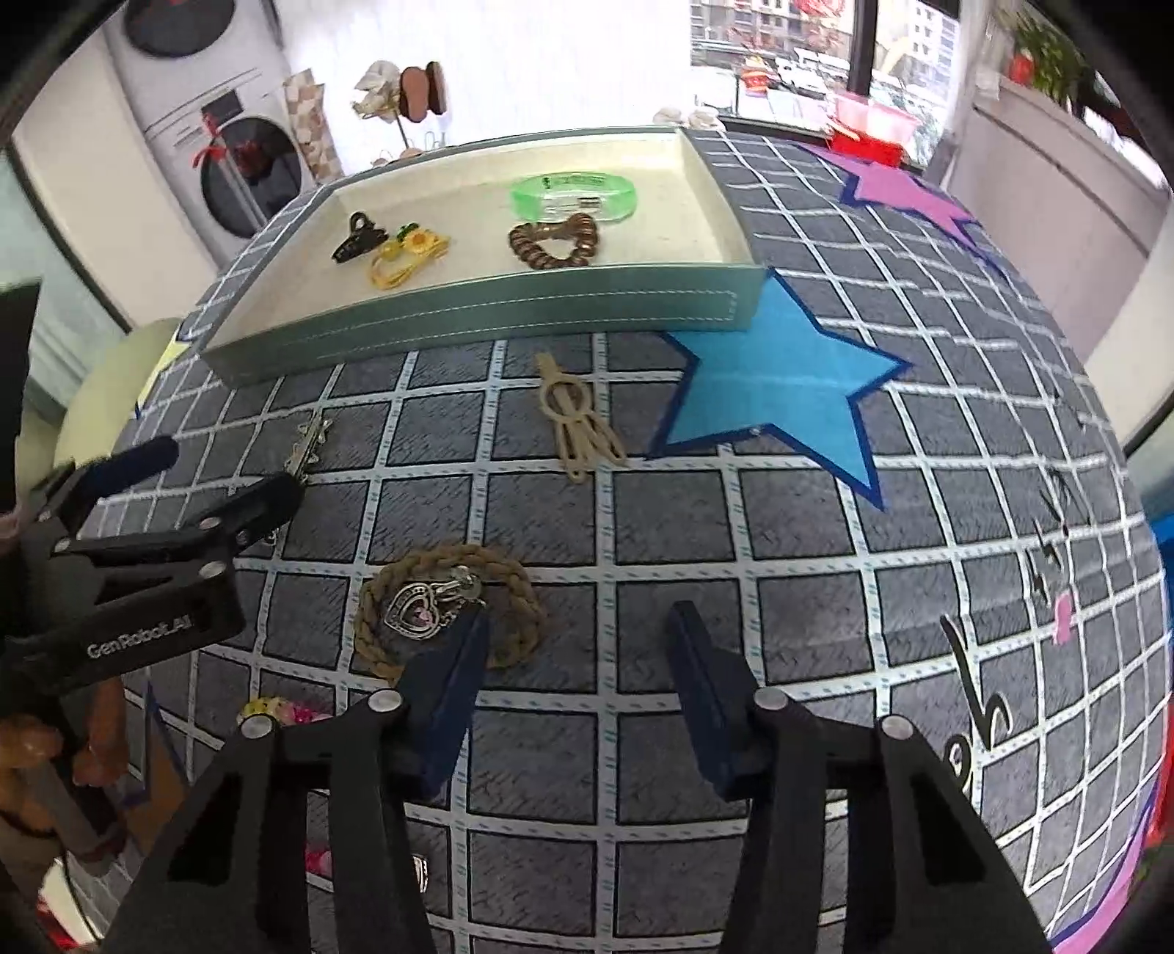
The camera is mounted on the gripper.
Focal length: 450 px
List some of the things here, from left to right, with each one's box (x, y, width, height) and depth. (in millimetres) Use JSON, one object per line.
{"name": "black hair claw clip", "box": [332, 211, 57, 52], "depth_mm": 234}
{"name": "brown braided bracelet", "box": [354, 544, 190, 142], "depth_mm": 139}
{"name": "yellow hair tie", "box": [368, 226, 82, 65], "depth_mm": 227}
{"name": "brown braided bracelet", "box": [508, 212, 91, 58], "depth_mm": 190}
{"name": "beige hair clip", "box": [536, 352, 91, 131], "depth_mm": 157}

